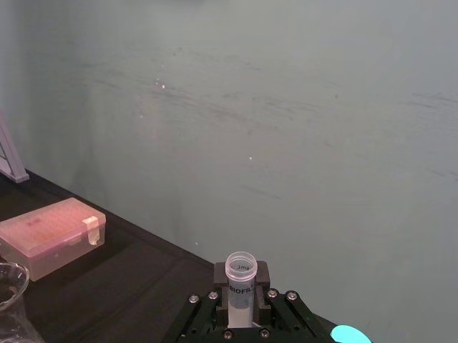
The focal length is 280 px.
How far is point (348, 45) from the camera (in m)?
0.584
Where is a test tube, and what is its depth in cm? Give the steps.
Position in the image: (240, 264)
Endpoints: (229, 289), (254, 289)
Size in the image = 254 - 229 = 25 px
Physical size ≈ 1.3 cm
Depth = focal length · physical size / size in the image = 280 · 1.3 / 25 = 14.6 cm
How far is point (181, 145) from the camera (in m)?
0.854
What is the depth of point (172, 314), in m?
0.359
